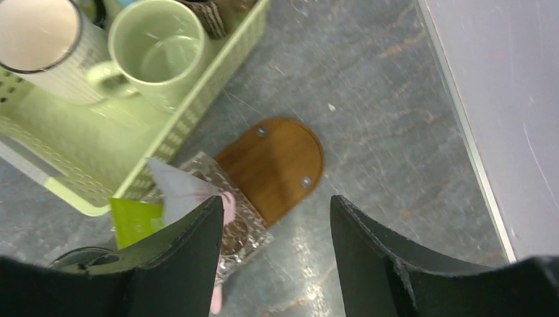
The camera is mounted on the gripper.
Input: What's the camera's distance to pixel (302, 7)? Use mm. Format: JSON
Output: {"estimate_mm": 408}
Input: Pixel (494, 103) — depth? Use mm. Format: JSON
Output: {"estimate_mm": 386}
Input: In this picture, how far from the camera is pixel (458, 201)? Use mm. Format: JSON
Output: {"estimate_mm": 379}
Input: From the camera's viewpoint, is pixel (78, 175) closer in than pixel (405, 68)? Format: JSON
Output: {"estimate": true}
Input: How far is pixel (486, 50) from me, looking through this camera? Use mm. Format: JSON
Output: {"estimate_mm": 379}
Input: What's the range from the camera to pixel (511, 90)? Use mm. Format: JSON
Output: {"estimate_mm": 358}
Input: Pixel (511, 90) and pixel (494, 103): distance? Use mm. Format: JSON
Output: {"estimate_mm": 30}
